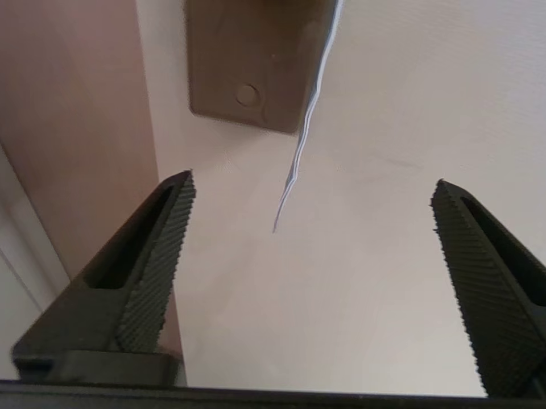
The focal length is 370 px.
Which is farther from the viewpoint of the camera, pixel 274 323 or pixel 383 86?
pixel 274 323

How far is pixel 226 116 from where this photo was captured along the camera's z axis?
9.53 inches

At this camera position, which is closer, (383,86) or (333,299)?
(383,86)

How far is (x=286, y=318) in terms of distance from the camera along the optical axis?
38.6 cm

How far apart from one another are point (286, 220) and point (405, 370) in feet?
0.751

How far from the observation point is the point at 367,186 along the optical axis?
9.92 inches

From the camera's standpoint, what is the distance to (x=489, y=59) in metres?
0.181

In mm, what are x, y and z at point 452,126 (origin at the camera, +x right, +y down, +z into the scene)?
(102, -44, 208)

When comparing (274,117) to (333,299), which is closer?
(274,117)

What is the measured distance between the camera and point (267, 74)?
0.216 m

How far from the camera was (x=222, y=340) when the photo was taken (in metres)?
0.459

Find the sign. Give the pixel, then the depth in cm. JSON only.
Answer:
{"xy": [306, 122], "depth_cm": 23.6}

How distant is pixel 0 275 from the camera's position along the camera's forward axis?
0.551 m

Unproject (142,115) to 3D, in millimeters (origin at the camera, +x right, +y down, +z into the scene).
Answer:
(-163, -111, 458)

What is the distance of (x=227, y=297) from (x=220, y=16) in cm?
28.0

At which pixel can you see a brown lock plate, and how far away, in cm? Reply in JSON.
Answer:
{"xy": [249, 63], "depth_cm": 21.4}

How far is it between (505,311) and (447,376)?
35.4cm

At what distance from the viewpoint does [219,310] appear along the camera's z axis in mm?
414

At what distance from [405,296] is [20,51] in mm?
510
